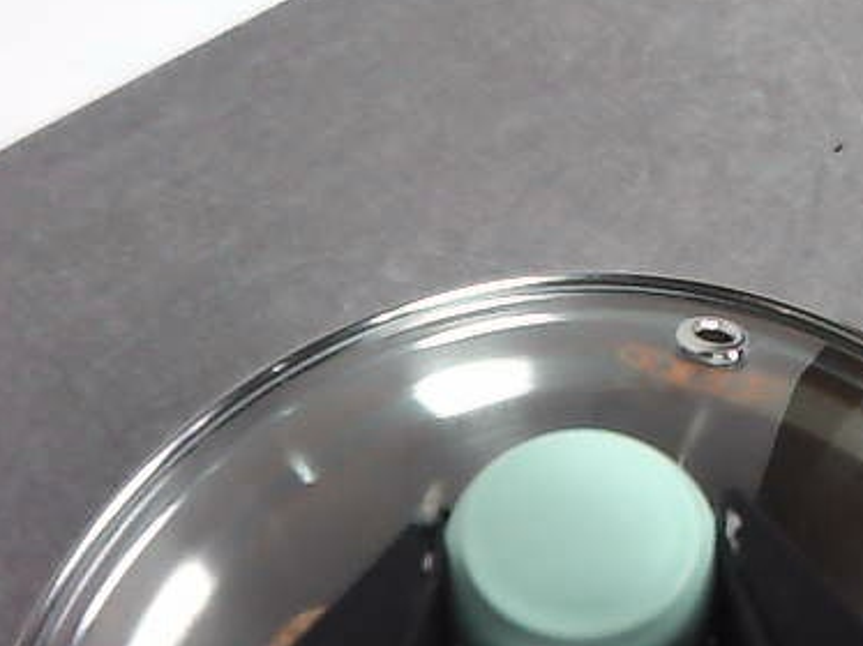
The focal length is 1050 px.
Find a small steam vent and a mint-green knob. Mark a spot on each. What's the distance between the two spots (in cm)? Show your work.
Small steam vent: at (707, 337), depth ≈ 18.8 cm
Mint-green knob: at (584, 547), depth ≈ 10.9 cm
Offset across the image ≈ 2.8 cm
Depth offset = 18.8 - 10.9 = 7.9 cm
Straight-line distance = √(offset across the image² + depth offset²) = √(2.8² + 7.9²) = 8.4 cm
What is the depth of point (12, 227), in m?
0.430
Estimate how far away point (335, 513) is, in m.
0.175
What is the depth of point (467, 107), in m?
0.473
